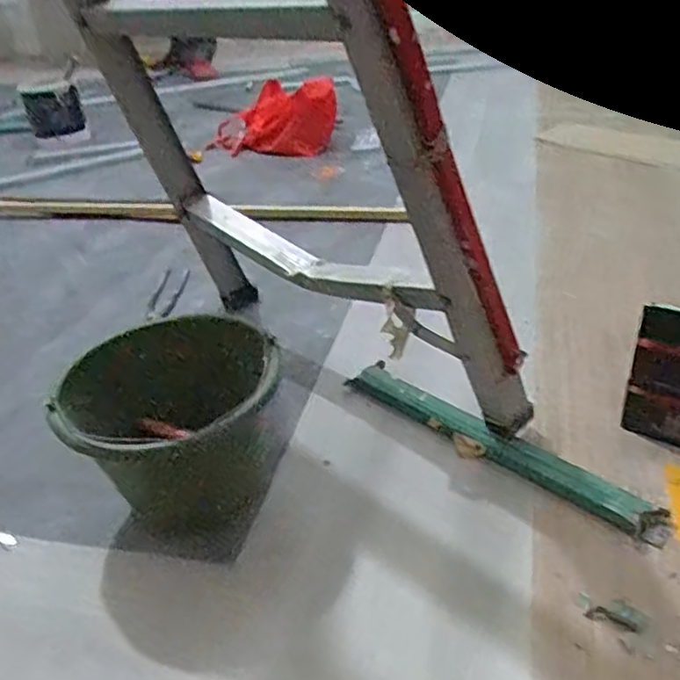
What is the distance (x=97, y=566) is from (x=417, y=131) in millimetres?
567

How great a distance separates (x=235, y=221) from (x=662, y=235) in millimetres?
781

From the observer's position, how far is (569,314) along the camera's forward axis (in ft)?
3.50

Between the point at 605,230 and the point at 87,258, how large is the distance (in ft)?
3.65

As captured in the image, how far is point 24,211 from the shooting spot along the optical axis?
1.67m

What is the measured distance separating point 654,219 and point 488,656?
98.8cm

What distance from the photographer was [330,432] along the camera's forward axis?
2.856 feet

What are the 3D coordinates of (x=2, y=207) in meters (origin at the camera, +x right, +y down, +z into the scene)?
(-0.839, -0.328, 1.683)

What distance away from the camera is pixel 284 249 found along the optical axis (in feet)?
3.16

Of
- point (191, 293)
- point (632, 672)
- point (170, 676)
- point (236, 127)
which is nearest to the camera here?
point (632, 672)

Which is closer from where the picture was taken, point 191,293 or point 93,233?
point 191,293

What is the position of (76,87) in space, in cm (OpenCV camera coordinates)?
(-88.5, -85.0, 228.1)

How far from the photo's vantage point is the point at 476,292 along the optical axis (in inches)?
27.92

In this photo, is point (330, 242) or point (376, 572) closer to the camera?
point (376, 572)

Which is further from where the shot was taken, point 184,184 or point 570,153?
point 570,153

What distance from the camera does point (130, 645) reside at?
26.31 inches

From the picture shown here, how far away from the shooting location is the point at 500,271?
1.21 m

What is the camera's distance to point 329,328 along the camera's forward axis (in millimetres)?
1149

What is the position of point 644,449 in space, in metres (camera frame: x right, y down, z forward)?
(0.360, 0.129, 0.802)

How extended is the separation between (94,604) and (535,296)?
80.0 centimetres

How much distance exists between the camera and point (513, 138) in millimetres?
1764

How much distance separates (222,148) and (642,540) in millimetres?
1632

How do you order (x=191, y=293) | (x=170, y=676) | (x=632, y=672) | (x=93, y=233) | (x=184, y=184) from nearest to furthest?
(x=632, y=672), (x=170, y=676), (x=184, y=184), (x=191, y=293), (x=93, y=233)
